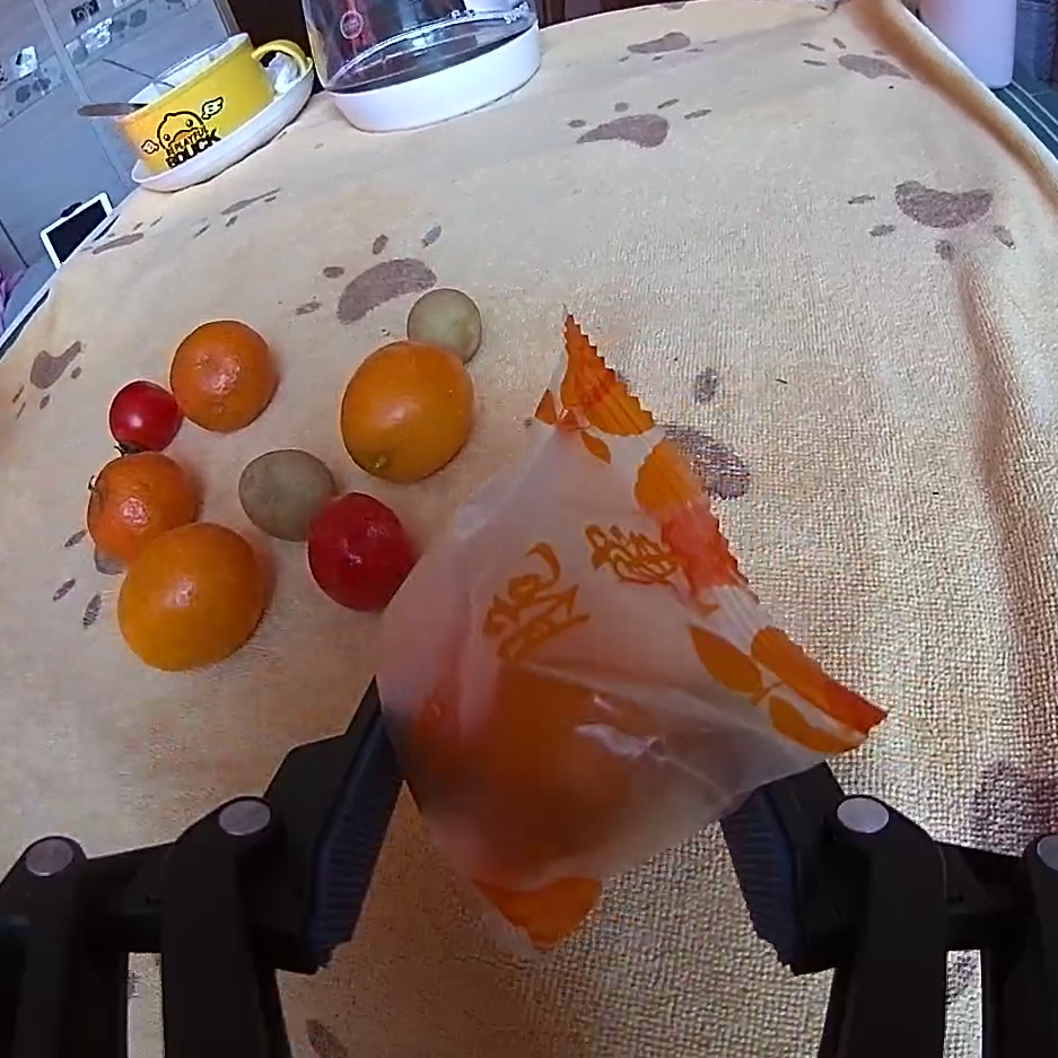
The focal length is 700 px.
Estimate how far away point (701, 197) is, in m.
0.26
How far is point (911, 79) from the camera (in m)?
0.31
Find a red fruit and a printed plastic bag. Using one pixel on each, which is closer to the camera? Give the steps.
Red fruit: at (361, 551), depth ≈ 16.5 cm
Printed plastic bag: at (587, 684), depth ≈ 7.7 cm
Depths: 7.7 < 16.5
Closer to the camera: printed plastic bag
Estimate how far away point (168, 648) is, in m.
0.16
